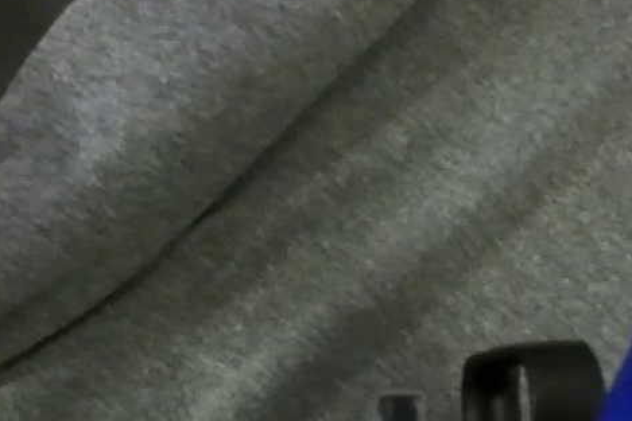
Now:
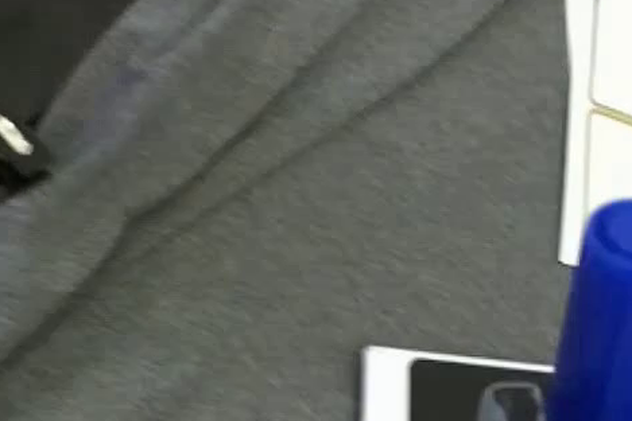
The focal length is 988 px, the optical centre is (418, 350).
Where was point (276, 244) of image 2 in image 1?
out of view
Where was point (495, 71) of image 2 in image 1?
out of view
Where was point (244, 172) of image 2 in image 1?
out of view
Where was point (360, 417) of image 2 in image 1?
out of view
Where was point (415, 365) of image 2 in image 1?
out of view
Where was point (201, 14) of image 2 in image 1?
out of view
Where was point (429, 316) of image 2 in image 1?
out of view
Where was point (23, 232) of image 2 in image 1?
out of view
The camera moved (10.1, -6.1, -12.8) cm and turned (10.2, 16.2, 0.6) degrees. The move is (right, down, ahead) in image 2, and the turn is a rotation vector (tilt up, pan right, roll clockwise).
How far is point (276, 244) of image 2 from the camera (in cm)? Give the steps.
Match in image 1: out of view, so can't triangulate
Depth by eye ≈ 49.3 cm
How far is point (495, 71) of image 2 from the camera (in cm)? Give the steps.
Match in image 1: out of view, so can't triangulate
Depth by eye ≈ 57.7 cm
